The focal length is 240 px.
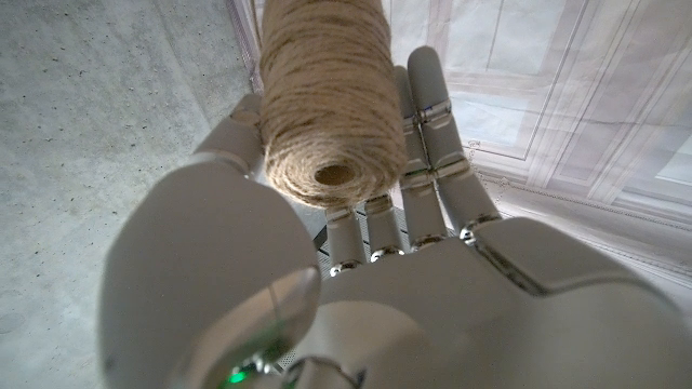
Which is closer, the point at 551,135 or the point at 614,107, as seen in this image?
the point at 614,107

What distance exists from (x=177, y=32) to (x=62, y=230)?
0.578m

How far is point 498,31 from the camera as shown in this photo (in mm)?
391

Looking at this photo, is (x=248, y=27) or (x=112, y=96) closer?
(x=112, y=96)

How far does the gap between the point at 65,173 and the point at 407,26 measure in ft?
2.805

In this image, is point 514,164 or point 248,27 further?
point 248,27

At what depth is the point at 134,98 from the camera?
660 millimetres

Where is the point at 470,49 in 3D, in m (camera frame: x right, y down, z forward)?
(0.230, -0.246, 0.425)

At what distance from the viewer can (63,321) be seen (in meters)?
0.674

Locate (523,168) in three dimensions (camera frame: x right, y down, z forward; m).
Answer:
(0.364, -0.060, 0.478)

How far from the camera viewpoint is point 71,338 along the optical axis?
701 millimetres

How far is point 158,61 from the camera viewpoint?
680 mm

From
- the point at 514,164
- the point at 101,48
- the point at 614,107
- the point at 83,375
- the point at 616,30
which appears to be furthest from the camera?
the point at 83,375

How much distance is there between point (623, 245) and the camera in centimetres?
43.9

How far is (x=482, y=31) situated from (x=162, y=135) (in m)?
0.858

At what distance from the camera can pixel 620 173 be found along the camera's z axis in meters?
0.393

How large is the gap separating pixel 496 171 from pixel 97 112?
3.165ft

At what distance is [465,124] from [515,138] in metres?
0.092

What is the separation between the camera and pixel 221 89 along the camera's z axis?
84.2cm

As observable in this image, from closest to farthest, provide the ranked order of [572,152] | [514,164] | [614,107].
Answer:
[614,107] < [572,152] < [514,164]

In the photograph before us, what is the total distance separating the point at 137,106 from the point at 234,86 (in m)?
0.306

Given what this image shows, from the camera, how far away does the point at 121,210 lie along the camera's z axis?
0.711 metres

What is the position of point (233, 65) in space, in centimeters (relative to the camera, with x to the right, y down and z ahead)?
(-38.0, -44.0, 85.0)
